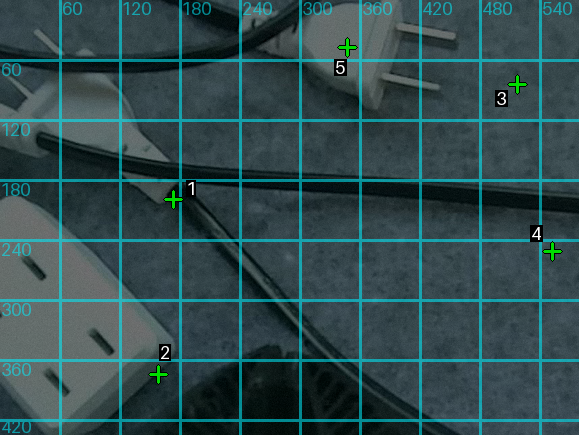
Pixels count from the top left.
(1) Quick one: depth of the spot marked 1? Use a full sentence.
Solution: The scene depth at the spot marked 1 is 14.4 centimeters.
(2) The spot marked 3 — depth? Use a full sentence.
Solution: The scene depth at the spot marked 3 is 14.4 centimeters.
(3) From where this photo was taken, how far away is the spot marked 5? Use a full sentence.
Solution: The spot marked 5 sits 13.7 centimeters from the camera.
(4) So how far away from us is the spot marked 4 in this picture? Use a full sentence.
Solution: From where the picture was taken, the spot marked 4 is about 13.5 centimeters away.
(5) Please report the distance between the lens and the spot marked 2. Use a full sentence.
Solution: The distance between the camera and the spot marked 2 comes out to 13.8 centimeters.
